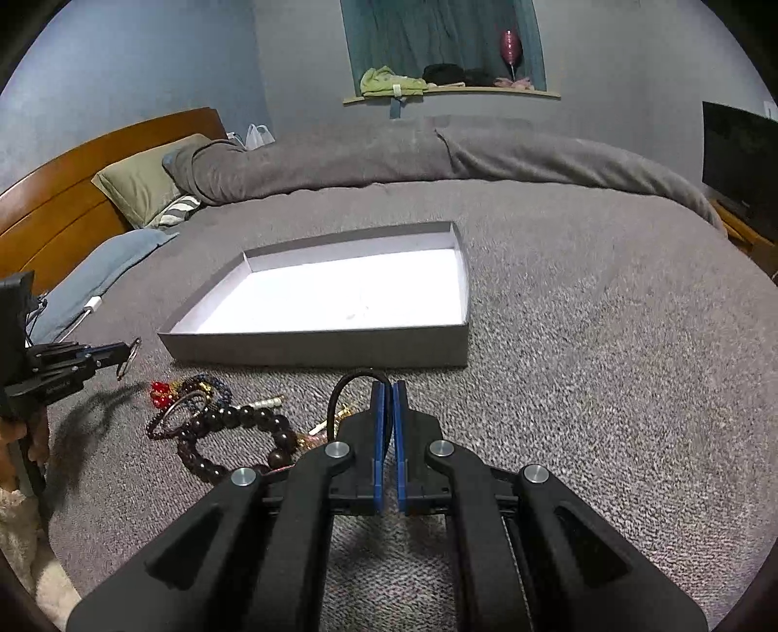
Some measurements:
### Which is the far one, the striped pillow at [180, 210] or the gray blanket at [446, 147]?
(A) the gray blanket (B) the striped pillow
(B)

